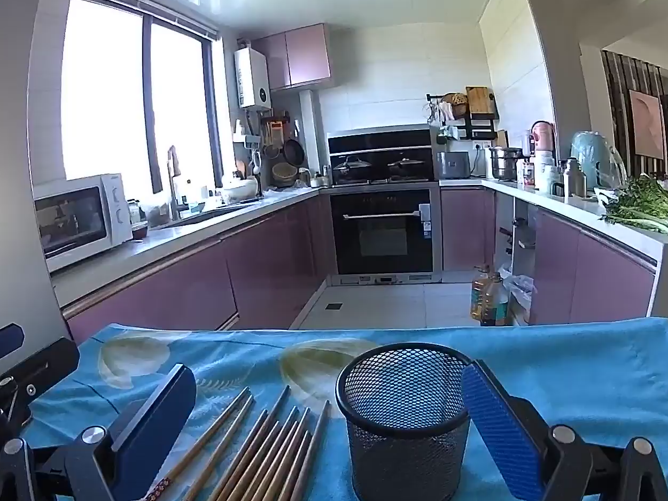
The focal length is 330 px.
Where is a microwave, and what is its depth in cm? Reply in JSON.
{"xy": [82, 216], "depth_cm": 78.2}
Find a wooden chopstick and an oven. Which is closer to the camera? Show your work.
Wooden chopstick: pixel (186, 459), depth ≈ 24.0 cm
Oven: pixel (385, 225), depth ≈ 242.4 cm
Comparison: 24.0 < 242.4
Closer: wooden chopstick
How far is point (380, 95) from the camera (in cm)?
256.9
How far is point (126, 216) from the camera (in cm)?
97.0
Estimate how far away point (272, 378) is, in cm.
35.6
